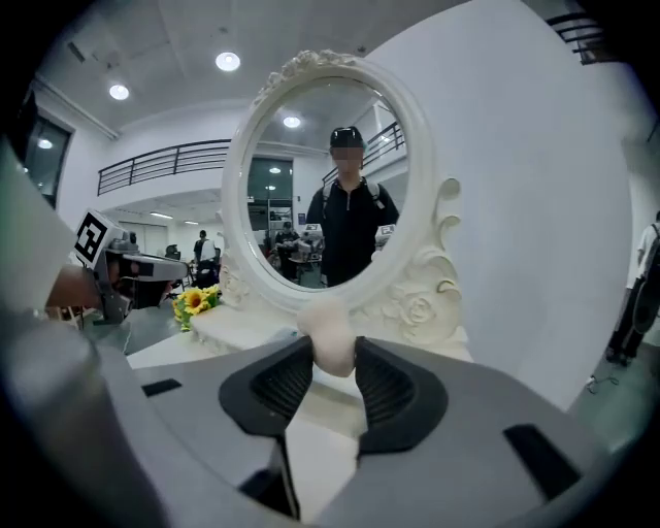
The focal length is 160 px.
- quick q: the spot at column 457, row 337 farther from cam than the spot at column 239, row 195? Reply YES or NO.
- NO
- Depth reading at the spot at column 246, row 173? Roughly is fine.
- approximately 41 cm
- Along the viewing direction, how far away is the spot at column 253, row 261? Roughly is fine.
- approximately 40 cm
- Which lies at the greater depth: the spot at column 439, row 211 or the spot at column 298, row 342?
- the spot at column 439, row 211
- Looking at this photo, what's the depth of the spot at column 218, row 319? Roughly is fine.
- approximately 40 cm
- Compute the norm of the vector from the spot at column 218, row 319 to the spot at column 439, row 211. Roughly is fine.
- approximately 61 cm
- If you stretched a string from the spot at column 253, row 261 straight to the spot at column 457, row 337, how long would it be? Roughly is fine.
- approximately 51 cm
